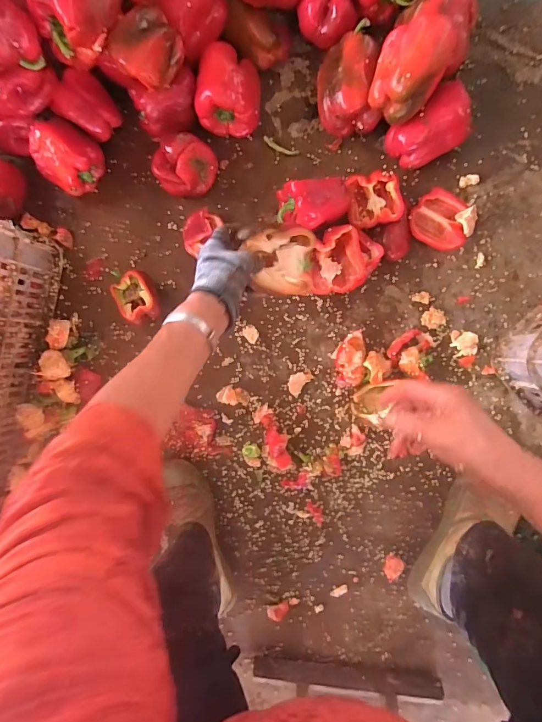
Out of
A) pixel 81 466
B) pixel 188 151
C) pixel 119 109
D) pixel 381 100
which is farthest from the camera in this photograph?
pixel 119 109

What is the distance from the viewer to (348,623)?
634 millimetres

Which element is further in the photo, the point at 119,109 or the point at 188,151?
the point at 119,109

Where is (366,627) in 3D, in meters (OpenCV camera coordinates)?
(0.157, 0.438, 0.634)

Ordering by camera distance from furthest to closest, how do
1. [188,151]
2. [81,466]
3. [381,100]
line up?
1. [188,151]
2. [381,100]
3. [81,466]

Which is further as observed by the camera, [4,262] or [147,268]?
[147,268]

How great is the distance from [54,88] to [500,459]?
719mm

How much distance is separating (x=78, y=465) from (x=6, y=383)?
0.441 meters

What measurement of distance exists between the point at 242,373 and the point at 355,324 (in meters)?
0.199

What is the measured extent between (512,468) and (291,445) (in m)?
0.366

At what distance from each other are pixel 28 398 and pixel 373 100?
69.7 cm

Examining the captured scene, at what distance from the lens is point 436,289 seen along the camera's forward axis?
0.601m

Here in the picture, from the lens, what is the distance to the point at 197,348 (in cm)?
39.0

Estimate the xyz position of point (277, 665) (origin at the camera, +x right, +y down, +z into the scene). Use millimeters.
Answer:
(10, 498, 629)

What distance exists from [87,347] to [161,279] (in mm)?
170

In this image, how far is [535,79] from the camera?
570 mm

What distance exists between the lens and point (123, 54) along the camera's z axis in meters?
0.501

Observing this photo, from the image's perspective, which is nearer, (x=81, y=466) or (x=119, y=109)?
(x=81, y=466)

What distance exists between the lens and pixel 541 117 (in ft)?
1.885

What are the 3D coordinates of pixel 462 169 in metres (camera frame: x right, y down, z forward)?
(0.290, -0.291, 0.585)

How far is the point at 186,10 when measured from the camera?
525 millimetres

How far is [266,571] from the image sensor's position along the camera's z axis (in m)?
0.645

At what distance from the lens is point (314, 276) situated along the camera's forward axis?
0.594m
